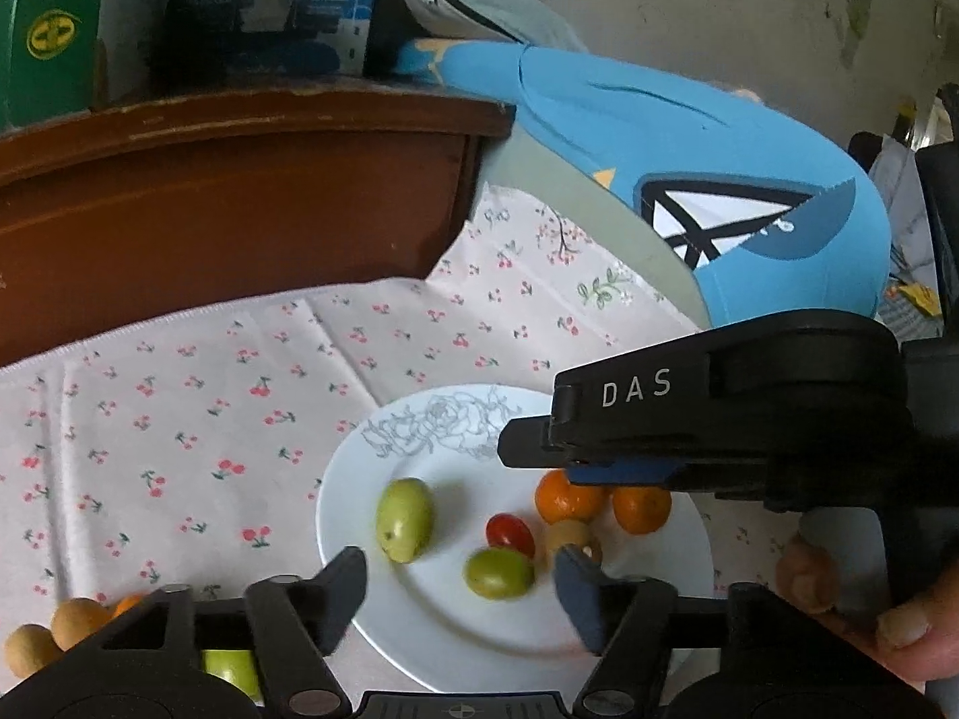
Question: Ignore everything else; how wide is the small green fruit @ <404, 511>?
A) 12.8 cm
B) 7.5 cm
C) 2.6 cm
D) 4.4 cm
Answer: C) 2.6 cm

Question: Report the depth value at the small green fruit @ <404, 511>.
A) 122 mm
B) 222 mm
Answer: B) 222 mm

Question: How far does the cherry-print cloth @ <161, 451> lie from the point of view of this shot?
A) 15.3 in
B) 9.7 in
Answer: B) 9.7 in

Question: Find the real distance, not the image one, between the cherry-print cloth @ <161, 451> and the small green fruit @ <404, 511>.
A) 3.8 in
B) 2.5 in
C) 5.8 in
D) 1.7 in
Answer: C) 5.8 in

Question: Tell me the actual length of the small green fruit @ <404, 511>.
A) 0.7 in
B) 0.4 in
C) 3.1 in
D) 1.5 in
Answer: D) 1.5 in

